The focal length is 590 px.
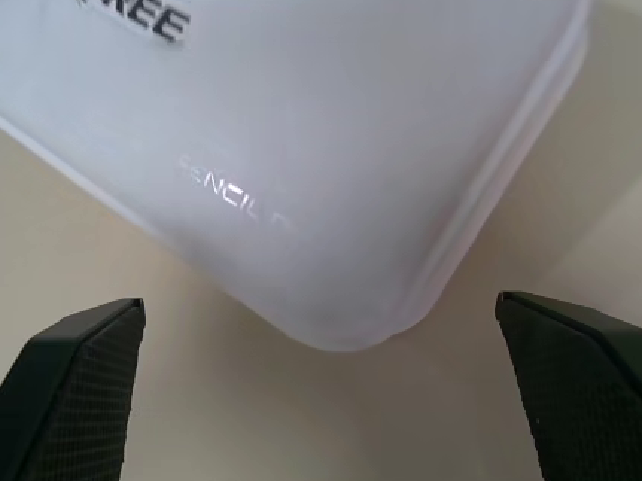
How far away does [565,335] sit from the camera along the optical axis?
82 millimetres

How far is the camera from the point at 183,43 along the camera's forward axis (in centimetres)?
11.7

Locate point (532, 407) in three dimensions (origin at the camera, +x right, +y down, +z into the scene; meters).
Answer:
(0.033, 0.026, 0.092)

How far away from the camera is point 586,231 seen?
0.122m

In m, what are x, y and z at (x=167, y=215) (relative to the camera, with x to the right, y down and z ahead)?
(-0.029, -0.005, 0.111)

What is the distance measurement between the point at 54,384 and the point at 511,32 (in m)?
0.090

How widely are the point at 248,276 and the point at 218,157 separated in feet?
0.076

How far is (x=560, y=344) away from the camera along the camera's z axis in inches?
3.28

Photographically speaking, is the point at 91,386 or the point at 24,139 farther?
the point at 24,139

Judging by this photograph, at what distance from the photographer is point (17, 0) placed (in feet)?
0.427

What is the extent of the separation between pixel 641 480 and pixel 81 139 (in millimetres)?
111

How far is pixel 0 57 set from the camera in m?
0.129

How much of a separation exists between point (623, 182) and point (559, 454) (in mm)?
64

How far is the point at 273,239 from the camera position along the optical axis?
0.340 feet

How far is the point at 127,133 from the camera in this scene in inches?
4.56

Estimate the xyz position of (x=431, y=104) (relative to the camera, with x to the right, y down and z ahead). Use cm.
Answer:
(1.9, -2.3, 10.2)

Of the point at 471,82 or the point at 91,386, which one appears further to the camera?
the point at 471,82

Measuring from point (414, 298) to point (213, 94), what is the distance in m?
0.054

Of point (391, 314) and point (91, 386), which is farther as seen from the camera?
point (391, 314)

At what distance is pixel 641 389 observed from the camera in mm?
67
